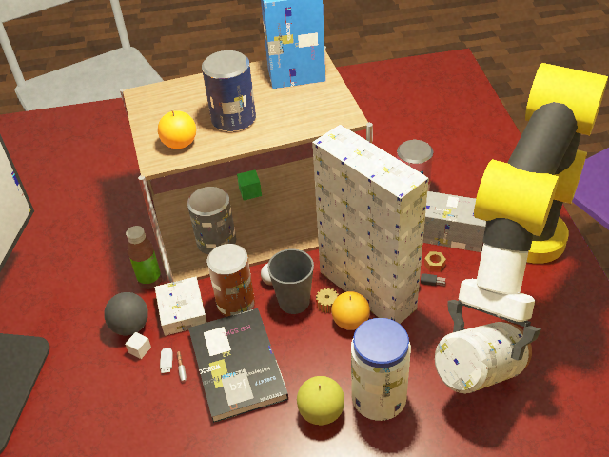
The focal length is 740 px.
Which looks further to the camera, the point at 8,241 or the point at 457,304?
the point at 8,241

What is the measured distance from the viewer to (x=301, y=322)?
1.239m

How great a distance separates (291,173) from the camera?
1.489 meters

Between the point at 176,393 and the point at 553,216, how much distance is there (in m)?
0.689

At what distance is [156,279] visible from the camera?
130.0cm

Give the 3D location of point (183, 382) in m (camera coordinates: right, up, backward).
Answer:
(-0.192, -0.244, -1.166)

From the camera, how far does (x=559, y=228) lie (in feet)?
4.290

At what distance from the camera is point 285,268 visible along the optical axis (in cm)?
125.0

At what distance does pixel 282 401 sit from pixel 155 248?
41.4 cm

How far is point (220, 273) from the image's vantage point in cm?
116.7

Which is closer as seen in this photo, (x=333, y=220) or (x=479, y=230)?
(x=333, y=220)

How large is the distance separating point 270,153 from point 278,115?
0.341 meters

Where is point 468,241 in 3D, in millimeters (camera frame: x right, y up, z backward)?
(293, -23, -1313)

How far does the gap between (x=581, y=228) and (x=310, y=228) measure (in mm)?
1459

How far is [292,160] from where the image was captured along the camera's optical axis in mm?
1530

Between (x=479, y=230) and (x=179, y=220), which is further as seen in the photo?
(x=179, y=220)

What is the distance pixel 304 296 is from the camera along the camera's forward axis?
1219mm
